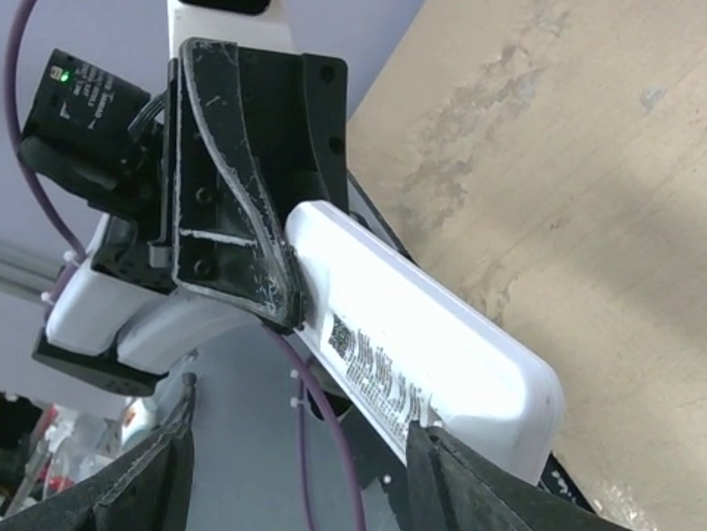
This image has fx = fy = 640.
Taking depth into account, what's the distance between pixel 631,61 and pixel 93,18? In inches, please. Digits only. 18.9
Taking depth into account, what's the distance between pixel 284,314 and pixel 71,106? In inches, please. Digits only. 7.1
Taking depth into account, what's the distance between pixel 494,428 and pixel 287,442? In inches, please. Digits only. 17.2
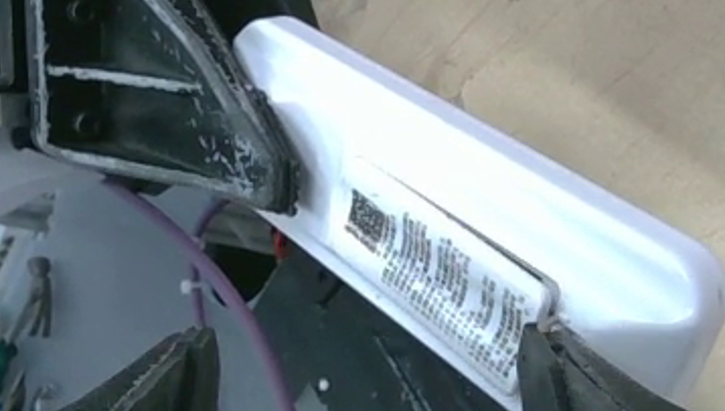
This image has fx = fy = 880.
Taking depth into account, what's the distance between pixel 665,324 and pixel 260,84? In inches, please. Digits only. 4.2
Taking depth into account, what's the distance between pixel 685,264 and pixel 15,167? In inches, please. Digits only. 14.8
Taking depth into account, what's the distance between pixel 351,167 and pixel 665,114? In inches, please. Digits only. 6.7
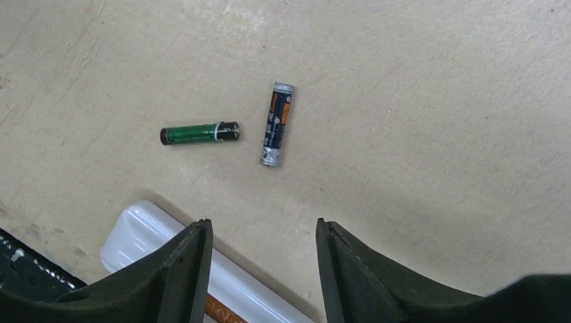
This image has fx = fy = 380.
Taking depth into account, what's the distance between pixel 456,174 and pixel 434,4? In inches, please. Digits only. 3.2
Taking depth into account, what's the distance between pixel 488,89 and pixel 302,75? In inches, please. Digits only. 3.4
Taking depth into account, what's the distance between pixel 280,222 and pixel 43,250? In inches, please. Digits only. 6.4
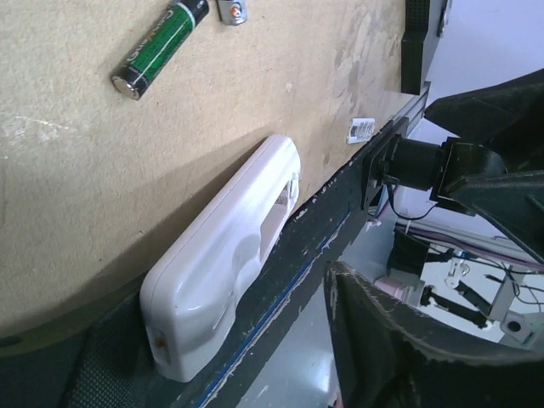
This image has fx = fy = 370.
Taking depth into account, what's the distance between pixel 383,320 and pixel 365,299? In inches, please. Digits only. 0.6
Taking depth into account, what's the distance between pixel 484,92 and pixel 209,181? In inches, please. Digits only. 7.0
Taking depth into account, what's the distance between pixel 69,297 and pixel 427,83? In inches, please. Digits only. 28.8
